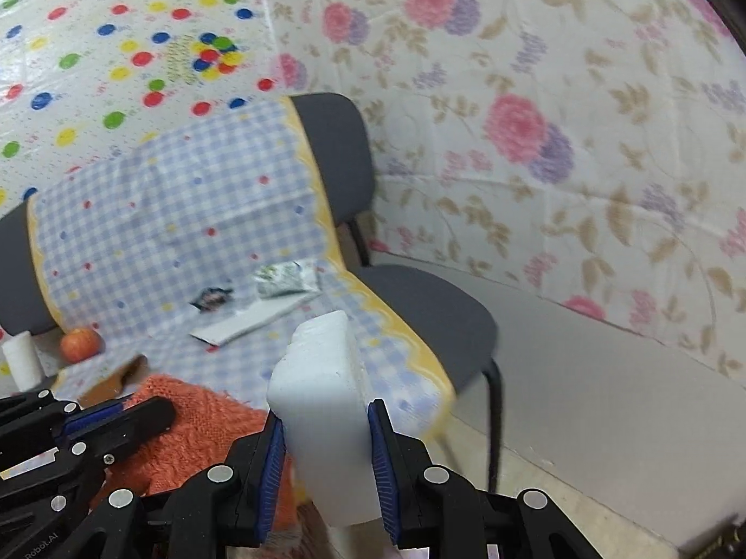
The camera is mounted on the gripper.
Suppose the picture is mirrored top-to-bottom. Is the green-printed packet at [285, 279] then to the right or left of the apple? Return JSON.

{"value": "right"}

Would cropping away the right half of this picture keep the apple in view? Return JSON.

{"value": "yes"}

